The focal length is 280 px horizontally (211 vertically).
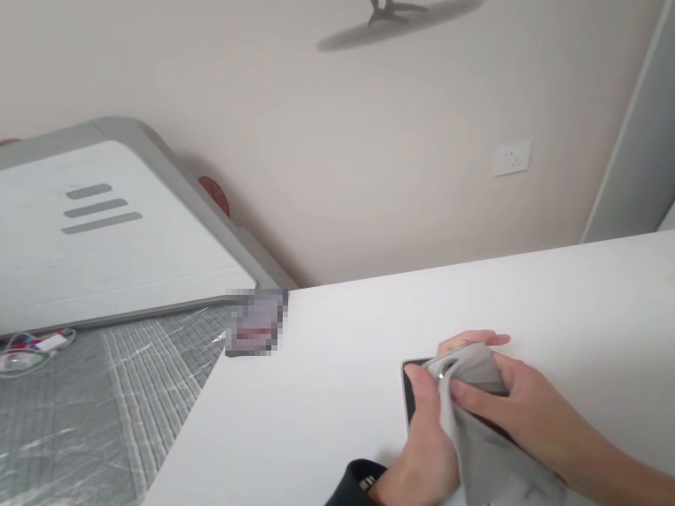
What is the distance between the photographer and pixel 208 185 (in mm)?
782

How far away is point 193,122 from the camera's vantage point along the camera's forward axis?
90.5 centimetres

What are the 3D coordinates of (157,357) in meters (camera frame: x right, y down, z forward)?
(-0.460, 0.363, 0.778)

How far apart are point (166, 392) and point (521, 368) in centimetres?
74.9

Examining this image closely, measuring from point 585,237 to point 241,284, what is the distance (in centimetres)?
106.9

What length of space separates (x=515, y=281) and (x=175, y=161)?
27.71 inches

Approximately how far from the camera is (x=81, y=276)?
0.888m

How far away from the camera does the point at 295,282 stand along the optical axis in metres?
0.967

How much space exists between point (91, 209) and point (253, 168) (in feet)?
1.336

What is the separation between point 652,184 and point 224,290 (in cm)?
114.9

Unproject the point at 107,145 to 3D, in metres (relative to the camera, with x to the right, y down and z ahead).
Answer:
(-0.410, -0.256, 0.603)

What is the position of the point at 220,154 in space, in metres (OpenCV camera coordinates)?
(-0.326, -0.371, 0.901)

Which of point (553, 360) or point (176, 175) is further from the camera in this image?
point (176, 175)

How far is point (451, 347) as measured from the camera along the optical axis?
0.213m

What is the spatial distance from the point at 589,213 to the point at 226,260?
105.8 cm

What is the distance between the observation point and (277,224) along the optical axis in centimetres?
93.3

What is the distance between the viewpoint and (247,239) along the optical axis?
79.2cm

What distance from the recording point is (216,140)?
2.963 ft

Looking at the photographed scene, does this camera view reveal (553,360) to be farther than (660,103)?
No

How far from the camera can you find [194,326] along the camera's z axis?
2.779 feet
